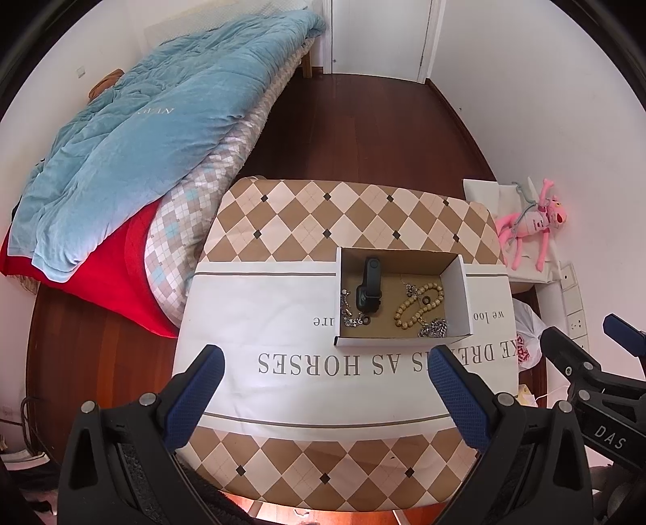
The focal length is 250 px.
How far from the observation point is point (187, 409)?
72mm

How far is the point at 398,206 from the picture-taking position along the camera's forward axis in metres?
0.448

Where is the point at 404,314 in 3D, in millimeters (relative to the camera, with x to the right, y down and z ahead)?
(121, 61, 360)

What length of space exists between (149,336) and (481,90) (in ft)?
6.897

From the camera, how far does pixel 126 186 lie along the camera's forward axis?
325 mm

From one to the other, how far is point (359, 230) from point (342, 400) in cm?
27.8

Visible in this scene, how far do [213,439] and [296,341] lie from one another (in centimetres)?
20.4

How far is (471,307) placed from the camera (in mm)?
363

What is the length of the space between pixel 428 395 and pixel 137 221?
58.3cm

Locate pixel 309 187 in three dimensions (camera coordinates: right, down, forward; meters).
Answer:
(-0.031, -0.172, 0.467)

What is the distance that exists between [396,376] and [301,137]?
1.318 metres

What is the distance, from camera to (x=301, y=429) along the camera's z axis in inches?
11.53

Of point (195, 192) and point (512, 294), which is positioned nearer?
point (195, 192)

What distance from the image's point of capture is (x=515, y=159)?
81.6 cm

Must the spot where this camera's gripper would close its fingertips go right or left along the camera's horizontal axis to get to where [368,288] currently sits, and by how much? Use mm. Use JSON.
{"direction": "right", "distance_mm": 59}

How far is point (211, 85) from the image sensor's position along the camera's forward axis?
0.428 meters

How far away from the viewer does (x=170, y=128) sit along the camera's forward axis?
36.5 centimetres

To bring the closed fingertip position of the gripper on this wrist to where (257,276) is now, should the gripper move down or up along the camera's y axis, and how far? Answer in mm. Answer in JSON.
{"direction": "up", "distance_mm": 31}

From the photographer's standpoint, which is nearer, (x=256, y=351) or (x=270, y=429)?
(x=270, y=429)

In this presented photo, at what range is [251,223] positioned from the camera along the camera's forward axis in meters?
0.434

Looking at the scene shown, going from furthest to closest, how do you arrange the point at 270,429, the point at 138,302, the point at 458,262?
1. the point at 138,302
2. the point at 458,262
3. the point at 270,429

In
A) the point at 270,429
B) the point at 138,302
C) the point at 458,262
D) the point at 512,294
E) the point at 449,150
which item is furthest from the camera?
the point at 449,150

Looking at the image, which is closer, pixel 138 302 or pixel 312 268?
pixel 312 268

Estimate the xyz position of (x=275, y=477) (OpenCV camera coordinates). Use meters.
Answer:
(-0.069, 0.287, 0.259)

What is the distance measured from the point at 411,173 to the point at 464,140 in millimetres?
636

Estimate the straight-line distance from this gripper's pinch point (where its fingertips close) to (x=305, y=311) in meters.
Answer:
0.238

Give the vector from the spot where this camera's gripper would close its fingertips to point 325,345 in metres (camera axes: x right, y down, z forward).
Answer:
(0.001, 0.066, 0.214)
